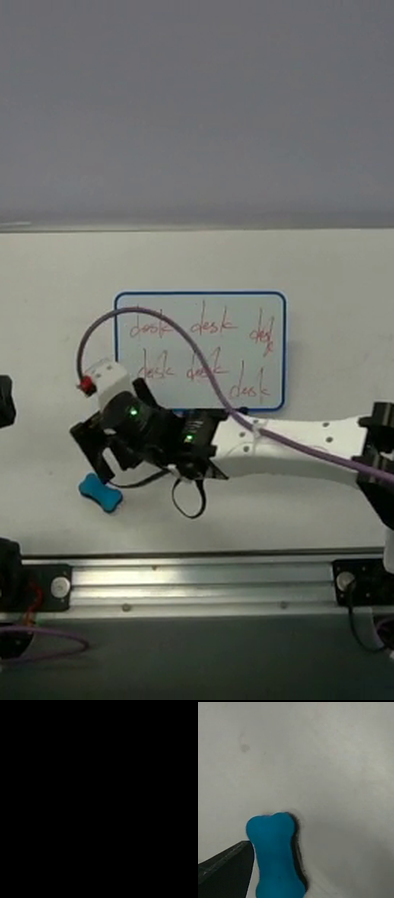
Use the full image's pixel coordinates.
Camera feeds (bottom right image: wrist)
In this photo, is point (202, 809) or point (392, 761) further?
point (202, 809)

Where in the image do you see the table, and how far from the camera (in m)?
[335,726], 0.222 m

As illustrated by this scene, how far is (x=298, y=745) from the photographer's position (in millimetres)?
228

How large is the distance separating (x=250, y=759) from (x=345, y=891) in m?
0.13

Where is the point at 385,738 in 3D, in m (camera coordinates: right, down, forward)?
(0.071, -0.049, 0.213)

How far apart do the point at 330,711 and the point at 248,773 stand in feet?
0.28

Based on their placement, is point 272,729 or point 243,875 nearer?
point 243,875

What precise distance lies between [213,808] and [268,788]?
5.1 centimetres

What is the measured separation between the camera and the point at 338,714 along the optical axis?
0.22 metres

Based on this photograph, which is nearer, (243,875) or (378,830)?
(243,875)

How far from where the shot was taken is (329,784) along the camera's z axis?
8.73 inches

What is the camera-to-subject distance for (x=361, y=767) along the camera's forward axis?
21.7 cm

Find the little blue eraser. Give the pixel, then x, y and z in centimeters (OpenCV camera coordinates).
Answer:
[277, 861], at (-1.3, 4.6, 20.8)

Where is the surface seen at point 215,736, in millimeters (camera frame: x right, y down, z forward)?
(-67, -53, 243)

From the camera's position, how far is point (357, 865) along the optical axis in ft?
0.71

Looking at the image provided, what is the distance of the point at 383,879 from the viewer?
0.21 meters

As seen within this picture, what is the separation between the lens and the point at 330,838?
0.22 metres

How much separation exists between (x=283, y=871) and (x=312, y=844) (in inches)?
1.30

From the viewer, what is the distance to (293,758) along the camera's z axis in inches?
9.00
